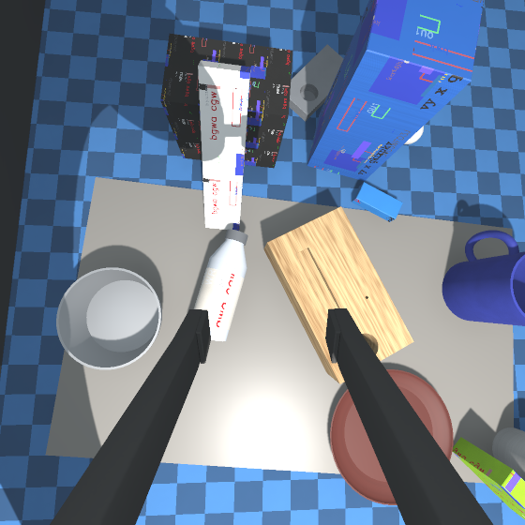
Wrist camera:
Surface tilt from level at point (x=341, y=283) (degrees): 0
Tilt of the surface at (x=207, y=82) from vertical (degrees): 35
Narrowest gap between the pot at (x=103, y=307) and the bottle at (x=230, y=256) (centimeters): 3
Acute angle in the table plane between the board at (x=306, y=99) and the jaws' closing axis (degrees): 47
